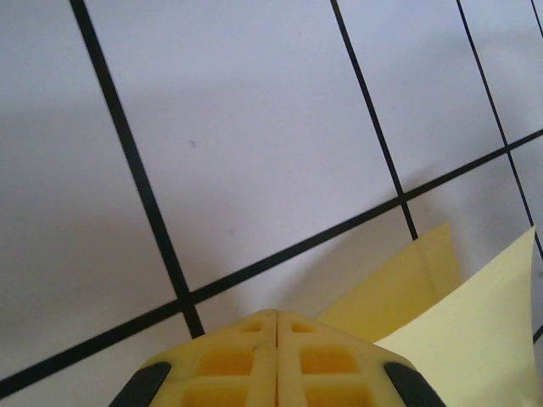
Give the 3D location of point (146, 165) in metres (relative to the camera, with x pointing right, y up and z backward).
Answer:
(-0.035, 0.011, -0.096)

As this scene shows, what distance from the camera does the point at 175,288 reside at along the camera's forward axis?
0.095 metres

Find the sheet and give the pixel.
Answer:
(475,340)

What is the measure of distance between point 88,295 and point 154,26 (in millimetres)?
81

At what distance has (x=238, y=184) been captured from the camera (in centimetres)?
10.9

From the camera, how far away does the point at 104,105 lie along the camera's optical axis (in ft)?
0.304

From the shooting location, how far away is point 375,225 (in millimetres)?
135

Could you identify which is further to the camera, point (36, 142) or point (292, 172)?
point (292, 172)

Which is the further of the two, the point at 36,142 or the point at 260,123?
the point at 260,123

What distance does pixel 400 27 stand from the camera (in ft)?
0.531

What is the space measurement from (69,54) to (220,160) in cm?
5.0

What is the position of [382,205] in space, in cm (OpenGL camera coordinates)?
(4.6, 0.0, -13.9)

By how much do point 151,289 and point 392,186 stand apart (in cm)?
10.4

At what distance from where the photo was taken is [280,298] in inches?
4.34

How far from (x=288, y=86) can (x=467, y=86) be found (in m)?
0.119

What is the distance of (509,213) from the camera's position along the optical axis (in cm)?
18.5

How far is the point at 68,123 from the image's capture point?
8.8 cm

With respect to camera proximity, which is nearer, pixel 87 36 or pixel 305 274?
pixel 87 36
